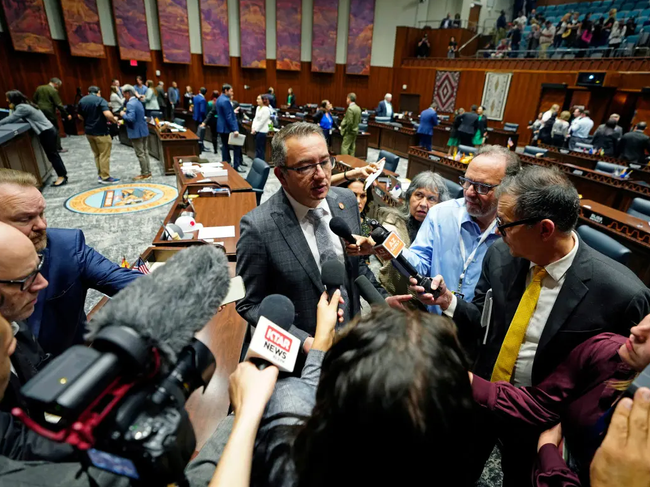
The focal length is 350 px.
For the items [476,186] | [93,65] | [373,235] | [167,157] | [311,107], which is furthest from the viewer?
[311,107]

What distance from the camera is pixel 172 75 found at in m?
14.1

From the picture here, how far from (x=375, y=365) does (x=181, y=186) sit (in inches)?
195

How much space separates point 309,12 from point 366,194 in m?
14.7

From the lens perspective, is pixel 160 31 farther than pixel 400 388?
Yes

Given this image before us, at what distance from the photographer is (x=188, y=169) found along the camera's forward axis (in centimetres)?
509

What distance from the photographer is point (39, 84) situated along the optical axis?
11670mm

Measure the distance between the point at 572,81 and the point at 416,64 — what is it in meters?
7.04

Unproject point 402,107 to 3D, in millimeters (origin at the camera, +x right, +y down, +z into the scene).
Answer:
(3828, -6681, 16834)

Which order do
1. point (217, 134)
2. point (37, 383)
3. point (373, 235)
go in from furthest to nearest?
1. point (217, 134)
2. point (373, 235)
3. point (37, 383)

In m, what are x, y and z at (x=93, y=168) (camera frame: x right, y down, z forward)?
(-5.32, -1.74, 8.22)

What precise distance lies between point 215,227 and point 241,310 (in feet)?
6.32

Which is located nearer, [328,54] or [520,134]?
[520,134]

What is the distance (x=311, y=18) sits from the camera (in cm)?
1547

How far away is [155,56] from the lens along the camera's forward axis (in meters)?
13.5

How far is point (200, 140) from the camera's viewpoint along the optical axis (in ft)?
30.9

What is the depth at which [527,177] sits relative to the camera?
137 cm

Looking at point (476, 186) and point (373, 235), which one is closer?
point (373, 235)

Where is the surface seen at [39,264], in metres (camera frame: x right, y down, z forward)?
(-1.11, 0.08, 1.40)

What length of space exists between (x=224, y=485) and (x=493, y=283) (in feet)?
4.50

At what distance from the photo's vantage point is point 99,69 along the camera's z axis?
12608 mm

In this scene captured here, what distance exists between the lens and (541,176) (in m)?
1.35

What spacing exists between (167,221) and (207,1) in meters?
14.0
